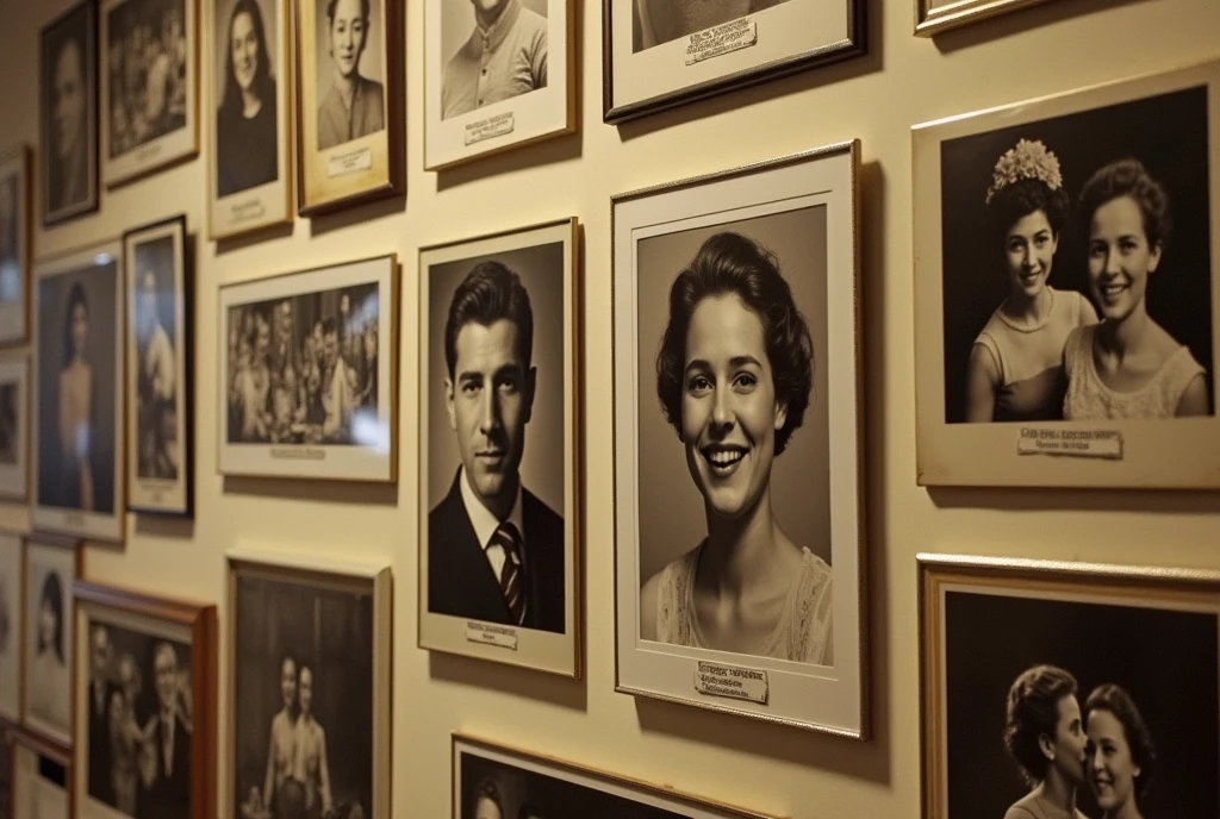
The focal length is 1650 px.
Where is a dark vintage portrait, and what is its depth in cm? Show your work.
Pixel: (499, 441)
Opposite edges: (496, 254), (499, 623)
Size in the image = sqrt((499 - 496)^2 + (623 - 254)^2) = 369 px
True size ≈ 27.3 cm
Depth = focal length * true size / size in the image = 1650 * 27.3 / 369 = 122.1 cm
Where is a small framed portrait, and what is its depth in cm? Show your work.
Pixel: (745, 445)
Opposite edges: (740, 172), (745, 713)
Size in the image = sqrt((745 - 740)^2 + (713 - 172)^2) = 541 px
True size ≈ 34.6 cm
Depth = focal length * true size / size in the image = 1650 * 34.6 / 541 = 105.5 cm
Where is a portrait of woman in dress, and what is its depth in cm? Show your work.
Pixel: (734, 458)
Opposite edges: (727, 232), (746, 652)
Size in the image = sqrt((746 - 727)^2 + (652 - 232)^2) = 420 px
True size ≈ 27.0 cm
Depth = focal length * true size / size in the image = 1650 * 27.0 / 420 = 106.1 cm
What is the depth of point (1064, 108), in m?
0.919
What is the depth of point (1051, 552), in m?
0.927
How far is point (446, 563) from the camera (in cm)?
125.9
